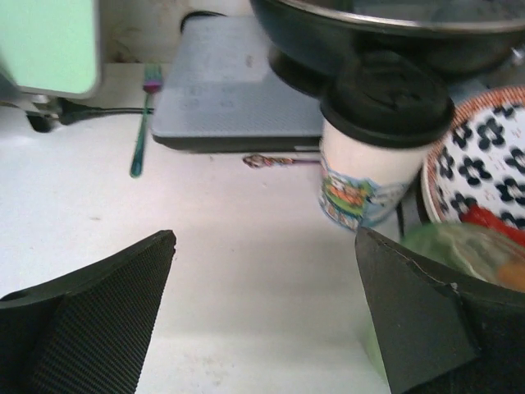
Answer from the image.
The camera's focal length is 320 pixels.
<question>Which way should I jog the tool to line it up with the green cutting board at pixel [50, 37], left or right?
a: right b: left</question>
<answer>b</answer>
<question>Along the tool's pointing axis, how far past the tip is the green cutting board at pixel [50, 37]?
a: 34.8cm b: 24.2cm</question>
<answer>b</answer>
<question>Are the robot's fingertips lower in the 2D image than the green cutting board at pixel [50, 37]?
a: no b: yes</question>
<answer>b</answer>
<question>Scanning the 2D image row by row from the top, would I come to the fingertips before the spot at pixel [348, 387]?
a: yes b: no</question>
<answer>a</answer>
